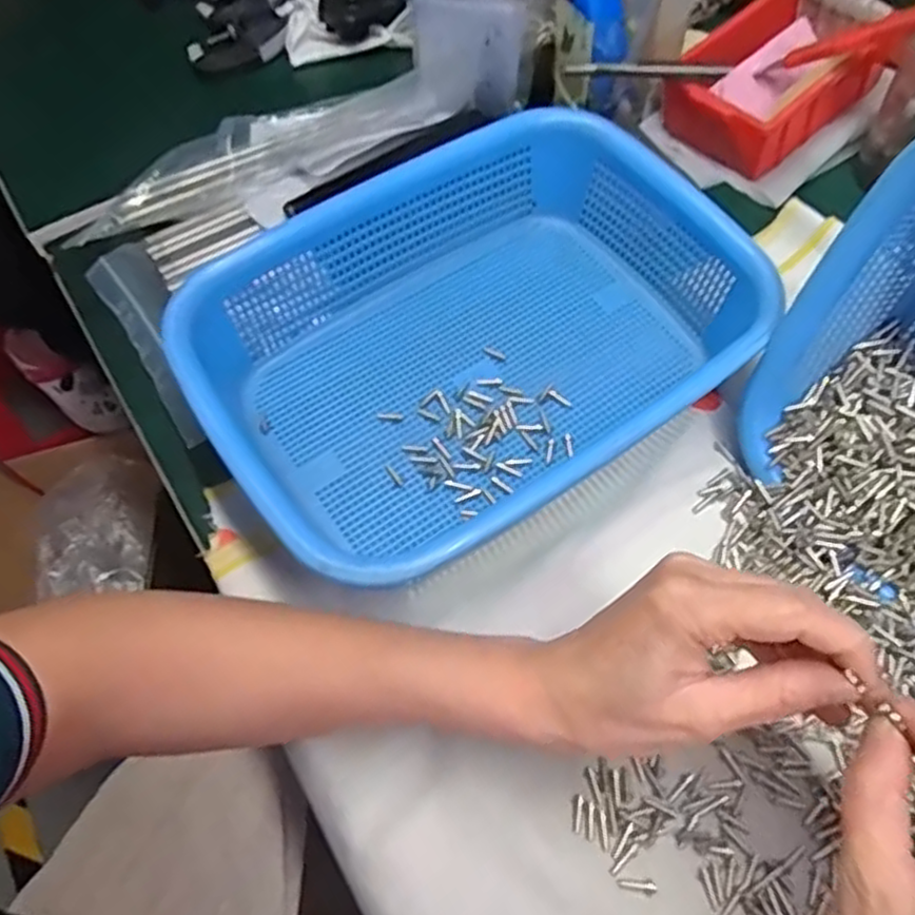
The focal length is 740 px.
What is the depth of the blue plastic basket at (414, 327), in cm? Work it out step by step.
Endpoints: (228, 472), (708, 198)
Actual span ≈ 30.3 cm
Span in pixels = √((708 − 228)² + (472 − 198)²) = 553 px
Distance = focal length × actual span / span in pixels = 740 × 30.3 / 553 = 40.5 cm
